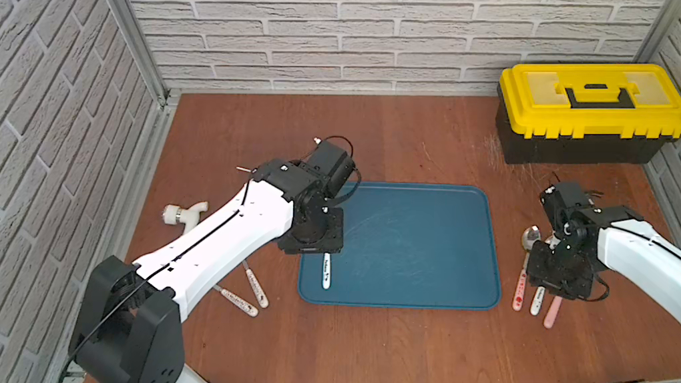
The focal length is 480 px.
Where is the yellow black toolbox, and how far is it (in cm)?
(550, 113), 97.2 cm
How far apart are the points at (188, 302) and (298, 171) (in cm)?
21.4
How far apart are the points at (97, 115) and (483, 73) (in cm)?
88.4
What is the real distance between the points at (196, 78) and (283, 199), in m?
0.785
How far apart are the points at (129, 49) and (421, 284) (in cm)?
83.7
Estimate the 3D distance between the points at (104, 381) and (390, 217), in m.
0.630
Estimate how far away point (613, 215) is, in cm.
64.3
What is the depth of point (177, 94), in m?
1.246
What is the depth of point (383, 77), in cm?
123.1
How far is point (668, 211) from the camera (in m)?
1.079
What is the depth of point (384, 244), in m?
0.961
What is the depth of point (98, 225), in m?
1.006
